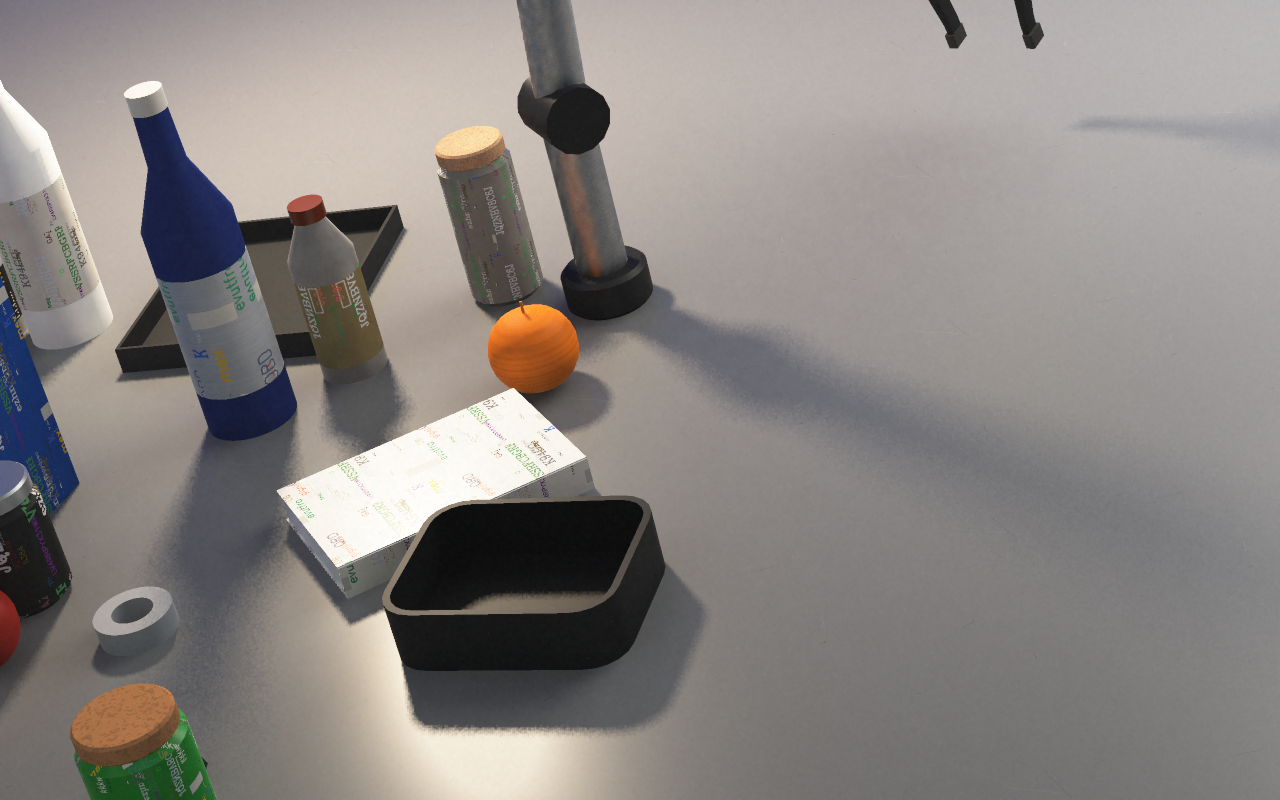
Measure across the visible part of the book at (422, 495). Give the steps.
Physical span ~ 21.0 cm
Edge pixels: (307, 546), (563, 435)
Span in pixels = sqrt((563 - 307)**2 + (546 - 435)**2) = 279 px
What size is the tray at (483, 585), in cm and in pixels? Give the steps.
Physical span ~ 19.1 cm
Edge pixels: (385, 589), (660, 580)
Span in pixels = sqrt((660 - 385)**2 + (589 - 580)**2) = 275 px
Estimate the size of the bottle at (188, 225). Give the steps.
Physical span ~ 30.6 cm
Edge pixels: (141, 83), (258, 435)
Span in pixels = sqrt((258 - 141)**2 + (435 - 83)**2) = 371 px
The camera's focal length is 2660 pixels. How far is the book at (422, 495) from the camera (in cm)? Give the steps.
Depth = focal length * physical span / span in pixels = 2660 * 21.0 / 279 = 200.2 cm
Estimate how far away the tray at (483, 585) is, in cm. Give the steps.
Depth = focal length * physical span / span in pixels = 2660 * 19.1 / 275 = 184.7 cm
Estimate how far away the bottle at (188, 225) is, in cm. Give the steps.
Depth = focal length * physical span / span in pixels = 2660 * 30.6 / 371 = 219.4 cm
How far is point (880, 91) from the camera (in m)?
2.50
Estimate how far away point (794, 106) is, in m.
2.51
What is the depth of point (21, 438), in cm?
210.9
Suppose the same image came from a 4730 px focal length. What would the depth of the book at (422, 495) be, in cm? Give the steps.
Depth = focal length * physical span / span in pixels = 4730 * 21.0 / 279 = 356.0 cm
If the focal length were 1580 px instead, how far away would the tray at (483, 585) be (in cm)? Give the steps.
Depth = focal length * physical span / span in pixels = 1580 * 19.1 / 275 = 109.7 cm
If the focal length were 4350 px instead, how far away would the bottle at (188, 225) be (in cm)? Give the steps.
Depth = focal length * physical span / span in pixels = 4350 * 30.6 / 371 = 358.8 cm
